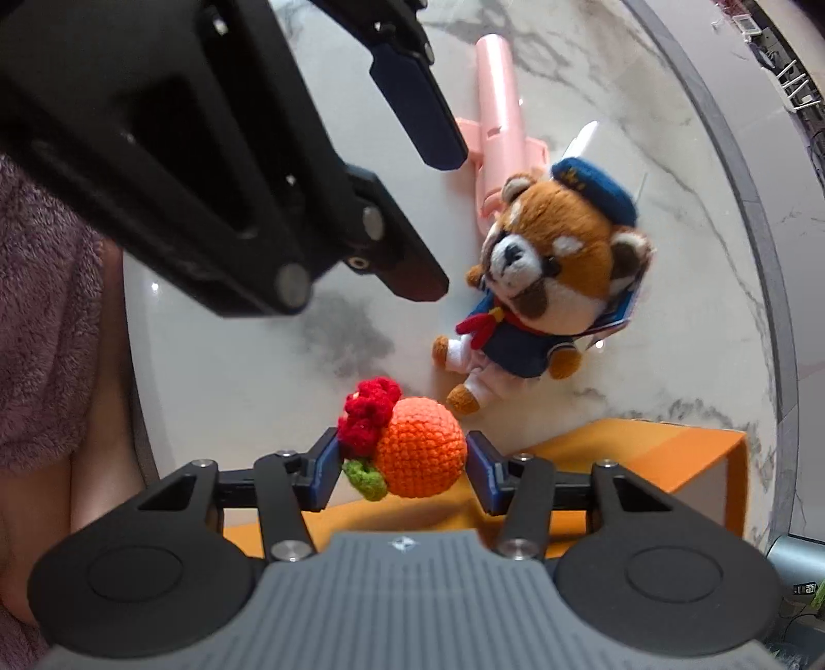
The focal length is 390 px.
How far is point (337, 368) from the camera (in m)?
0.22
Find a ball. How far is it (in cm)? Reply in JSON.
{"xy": [423, 446], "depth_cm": 12.3}
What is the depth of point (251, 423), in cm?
20.9
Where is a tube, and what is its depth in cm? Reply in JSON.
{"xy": [497, 98], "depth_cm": 22.0}
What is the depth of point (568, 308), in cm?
15.8
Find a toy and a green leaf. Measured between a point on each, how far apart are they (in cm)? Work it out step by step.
Toy: at (546, 284), depth ≈ 15.5 cm
Green leaf: at (367, 479), depth ≈ 12.5 cm
Gap in the image plane ≈ 10.2 cm
Depth gap = 15.5 − 12.5 = 3.0 cm
Total distance = √(gap in the image plane² + depth gap²) = √(10.2² + 3.0²) = 10.6 cm
